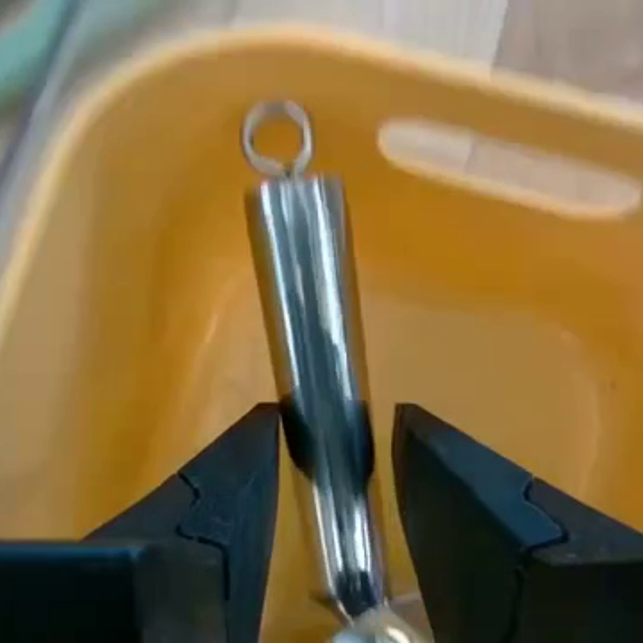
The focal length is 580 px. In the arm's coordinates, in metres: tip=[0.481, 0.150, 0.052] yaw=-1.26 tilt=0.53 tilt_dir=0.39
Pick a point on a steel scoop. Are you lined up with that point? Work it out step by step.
Steel scoop: at (308, 293)
Going straight down, the gripper lands at: (333, 427)
Offset right in the image ≈ -0.004 m
Offset up in the image ≈ 0.022 m
Image right, in the arm's axes = (cos(yaw), sin(yaw)) = (cos(-1.26), sin(-1.26)) = (0.306, -0.952)
Image up, in the arm's axes = (-sin(yaw), cos(yaw)) = (0.952, 0.306)
Move = offset right × image right + offset up × image up = -0.004 × (0.306, -0.952) + 0.022 × (0.952, 0.306) = (0.020, 0.011) m
New position = tip + move = (0.481, 0.150) + (0.020, 0.011) = (0.501, 0.161) m
Distance to move = √(0.020² + 0.011²) = 0.023 m
Lined up (within 0.02 m)? 0.023 ≥ 0.02, so no
